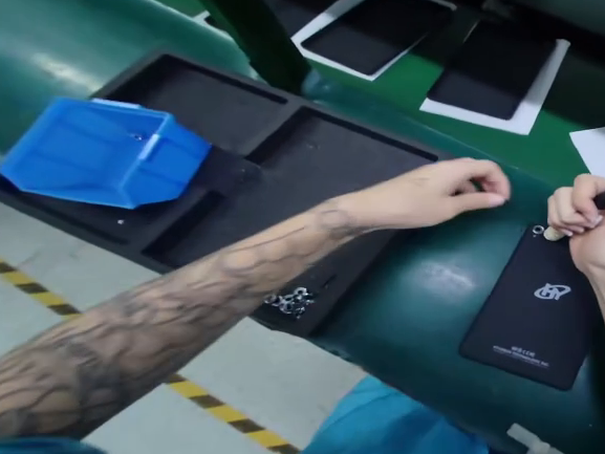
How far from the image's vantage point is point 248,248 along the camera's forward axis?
10.24 inches

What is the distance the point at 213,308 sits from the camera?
26.5cm

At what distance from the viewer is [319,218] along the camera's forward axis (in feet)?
0.837

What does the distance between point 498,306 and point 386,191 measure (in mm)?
202

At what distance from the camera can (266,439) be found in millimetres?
1102

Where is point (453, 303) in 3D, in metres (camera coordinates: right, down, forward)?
(0.142, 0.110, 0.330)

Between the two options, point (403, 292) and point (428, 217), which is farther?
point (403, 292)

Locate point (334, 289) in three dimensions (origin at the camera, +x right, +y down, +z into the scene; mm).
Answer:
(27, 84, 365)

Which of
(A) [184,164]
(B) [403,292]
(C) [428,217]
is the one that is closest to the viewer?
(C) [428,217]

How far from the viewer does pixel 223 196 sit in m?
0.483

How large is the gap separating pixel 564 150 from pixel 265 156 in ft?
1.204

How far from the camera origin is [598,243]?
0.623 ft

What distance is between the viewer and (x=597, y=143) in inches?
12.21

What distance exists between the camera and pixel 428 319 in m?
0.335

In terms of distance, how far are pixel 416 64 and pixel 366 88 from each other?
0.294 ft

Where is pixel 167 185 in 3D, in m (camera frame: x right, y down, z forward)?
(-0.126, -0.058, 0.482)

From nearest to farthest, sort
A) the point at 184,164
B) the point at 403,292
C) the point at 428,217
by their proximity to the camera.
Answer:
the point at 428,217 → the point at 403,292 → the point at 184,164

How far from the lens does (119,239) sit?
49.6 centimetres

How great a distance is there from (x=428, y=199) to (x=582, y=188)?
12.5 cm

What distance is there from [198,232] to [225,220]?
0.100 ft

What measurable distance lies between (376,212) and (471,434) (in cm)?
30.7
